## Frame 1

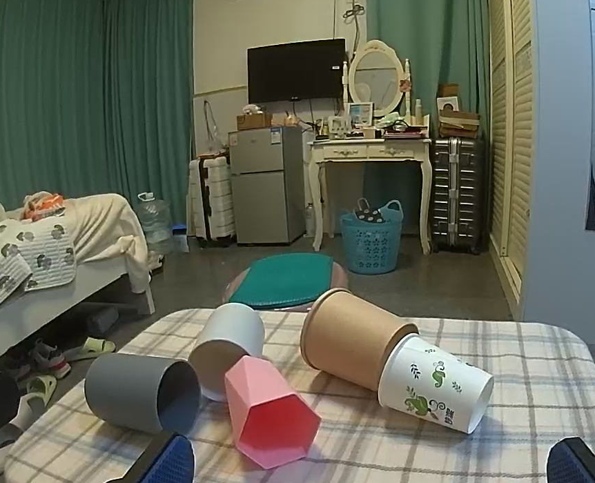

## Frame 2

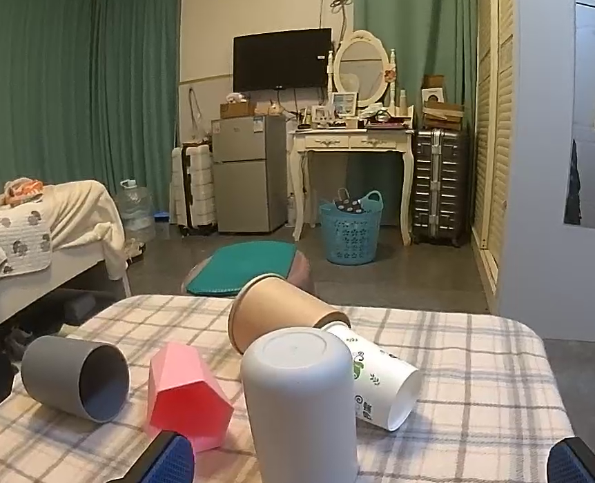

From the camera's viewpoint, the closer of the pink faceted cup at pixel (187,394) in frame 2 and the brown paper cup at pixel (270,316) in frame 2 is the pink faceted cup.
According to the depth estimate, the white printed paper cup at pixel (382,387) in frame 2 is 29.2 centimetres from the camera.
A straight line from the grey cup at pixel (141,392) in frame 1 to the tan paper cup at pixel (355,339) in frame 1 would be 20.0 centimetres long.
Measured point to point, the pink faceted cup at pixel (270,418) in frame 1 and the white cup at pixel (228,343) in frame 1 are 10.6 centimetres apart.
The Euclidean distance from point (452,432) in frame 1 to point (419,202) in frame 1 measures 254.8 centimetres.
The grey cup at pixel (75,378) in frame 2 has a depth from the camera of 31.6 centimetres.
